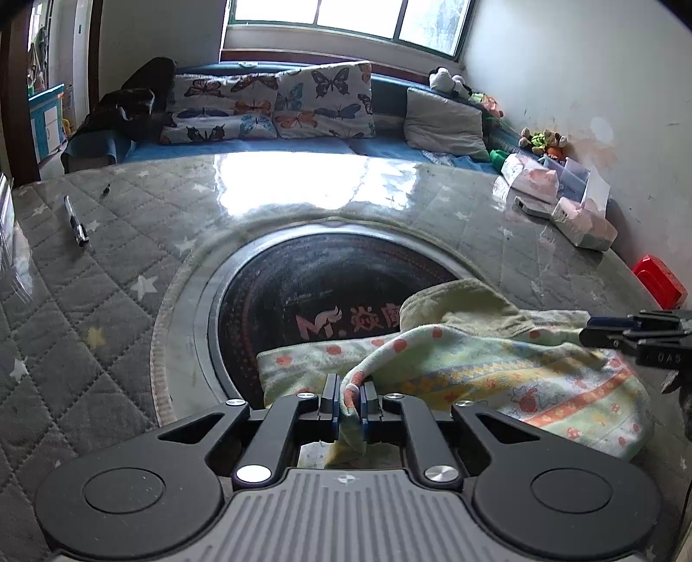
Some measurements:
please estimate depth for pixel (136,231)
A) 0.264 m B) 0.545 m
A) 0.264 m
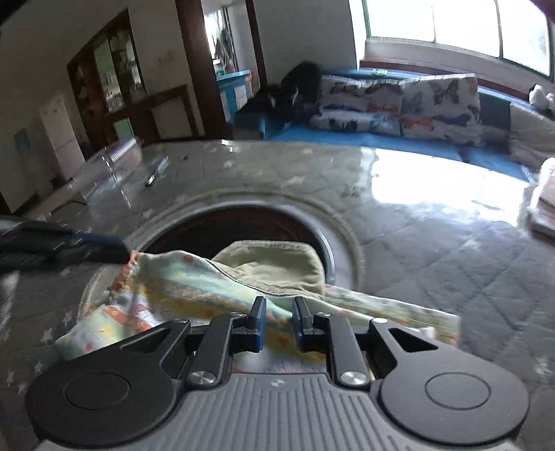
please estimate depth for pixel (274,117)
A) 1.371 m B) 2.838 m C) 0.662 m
A) 1.371 m
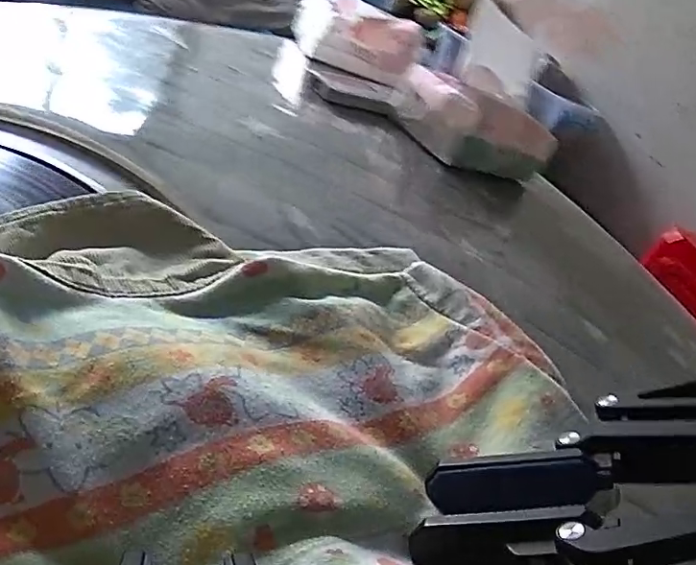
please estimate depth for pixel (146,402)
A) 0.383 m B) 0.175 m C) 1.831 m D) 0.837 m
B) 0.175 m
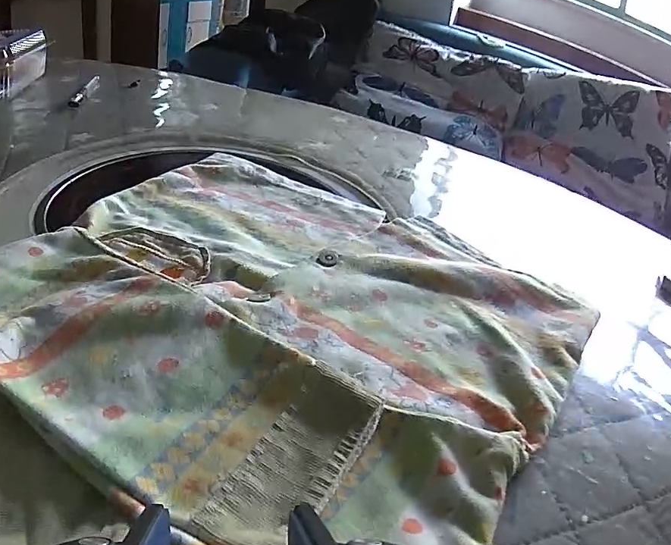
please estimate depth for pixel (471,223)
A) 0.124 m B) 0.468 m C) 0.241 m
B) 0.468 m
